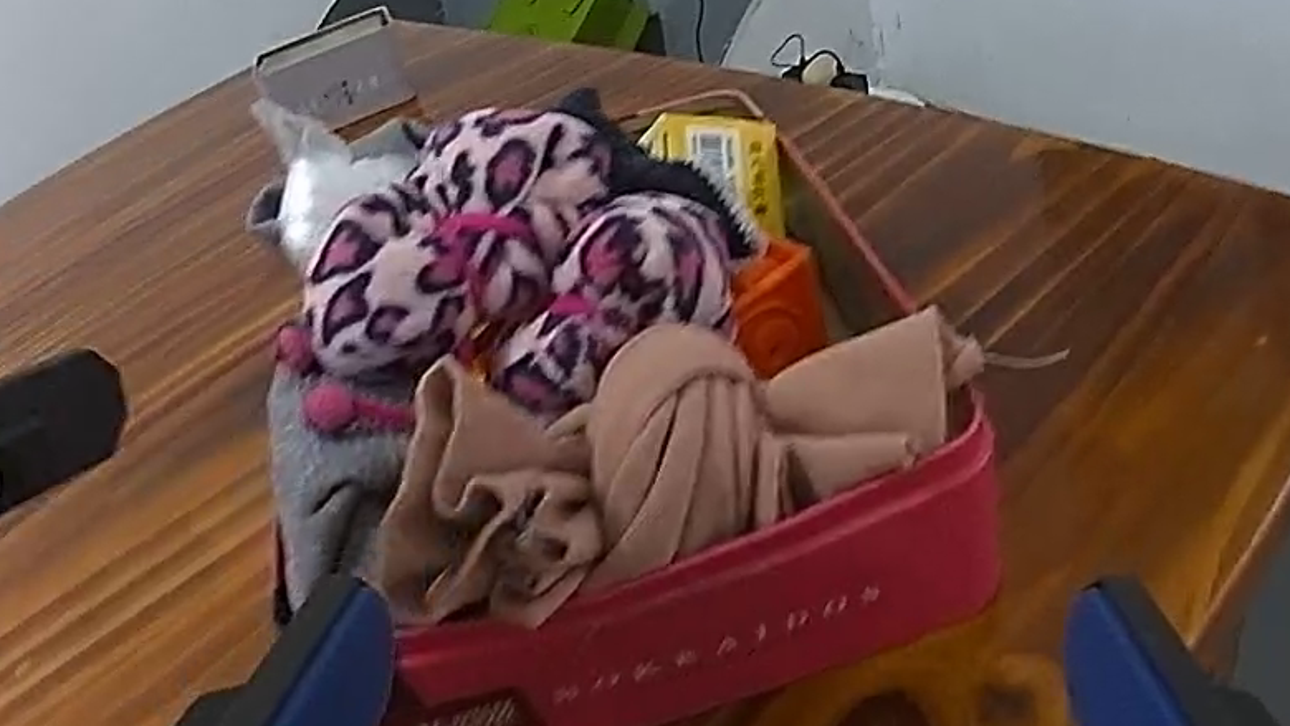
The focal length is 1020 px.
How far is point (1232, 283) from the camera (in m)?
0.334
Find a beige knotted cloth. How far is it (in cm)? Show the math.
Pixel: (685, 453)
Edges: (387, 509), (947, 414)
Apparent size = √((947 − 387)² + (509 − 414)²) = 568 px
Actual size ≈ 11.9 cm
Distance from the camera = focal length × actual size ÷ apparent size = 1020 × 11.9 ÷ 568 = 21.4 cm
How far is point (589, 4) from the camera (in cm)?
140.2
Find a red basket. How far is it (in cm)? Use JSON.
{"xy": [897, 558], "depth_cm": 22.3}
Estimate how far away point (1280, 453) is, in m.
0.264
